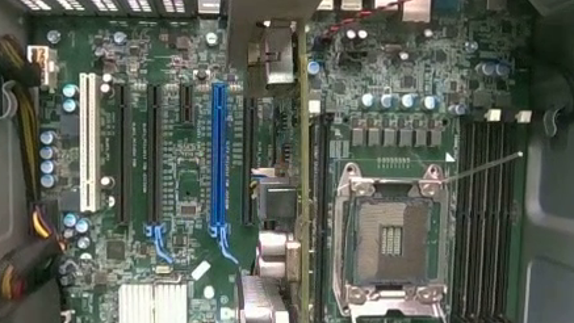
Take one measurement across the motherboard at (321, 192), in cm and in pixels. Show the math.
Real size ≈ 31.3 cm
Edge pixels: (43, 186), (519, 197)
Apparent size = √((519 - 43)² + (197 - 186)²) = 476 px
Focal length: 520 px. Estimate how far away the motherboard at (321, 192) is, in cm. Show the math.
Depth = focal length · real size / apparent size = 520 · 31.3 / 476 = 34.2 cm
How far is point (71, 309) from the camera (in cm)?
34.2
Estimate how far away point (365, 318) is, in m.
0.347
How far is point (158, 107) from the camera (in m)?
0.331
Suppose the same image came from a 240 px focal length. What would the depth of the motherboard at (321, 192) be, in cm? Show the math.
Depth = focal length · real size / apparent size = 240 · 31.3 / 476 = 15.8 cm
